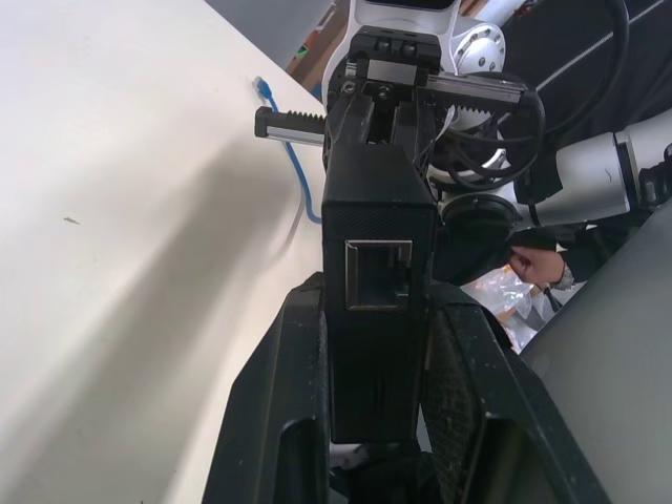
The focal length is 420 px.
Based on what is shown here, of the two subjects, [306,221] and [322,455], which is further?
[306,221]

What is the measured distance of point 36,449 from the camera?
0.136 metres

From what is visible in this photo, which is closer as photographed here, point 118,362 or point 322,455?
point 322,455

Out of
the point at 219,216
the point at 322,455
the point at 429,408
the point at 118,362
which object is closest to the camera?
the point at 322,455

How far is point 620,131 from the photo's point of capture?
1.001 feet

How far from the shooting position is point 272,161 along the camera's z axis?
0.388 metres

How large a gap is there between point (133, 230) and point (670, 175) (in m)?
0.345

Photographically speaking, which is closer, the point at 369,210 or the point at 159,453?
the point at 369,210

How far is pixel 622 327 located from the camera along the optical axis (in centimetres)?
24.6

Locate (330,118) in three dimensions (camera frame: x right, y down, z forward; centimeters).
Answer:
(-0.2, -4.8, 14.7)

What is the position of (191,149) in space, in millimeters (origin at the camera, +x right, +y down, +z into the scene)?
(-109, -79, 312)

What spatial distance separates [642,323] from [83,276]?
0.986 feet

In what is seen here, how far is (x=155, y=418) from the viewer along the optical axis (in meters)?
0.170

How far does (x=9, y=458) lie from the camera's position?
130 millimetres

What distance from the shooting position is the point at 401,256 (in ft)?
0.255

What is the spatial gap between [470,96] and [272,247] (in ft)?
0.605

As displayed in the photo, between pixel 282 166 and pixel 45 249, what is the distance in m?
0.240

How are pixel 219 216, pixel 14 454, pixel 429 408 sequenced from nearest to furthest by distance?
pixel 429 408, pixel 14 454, pixel 219 216

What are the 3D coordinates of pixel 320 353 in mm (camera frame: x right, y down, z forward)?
(-3, 17, 70)

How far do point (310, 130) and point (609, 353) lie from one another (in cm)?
21.7

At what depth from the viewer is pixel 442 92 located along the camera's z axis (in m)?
0.158

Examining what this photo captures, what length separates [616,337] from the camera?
0.243 m

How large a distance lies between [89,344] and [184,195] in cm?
12.7
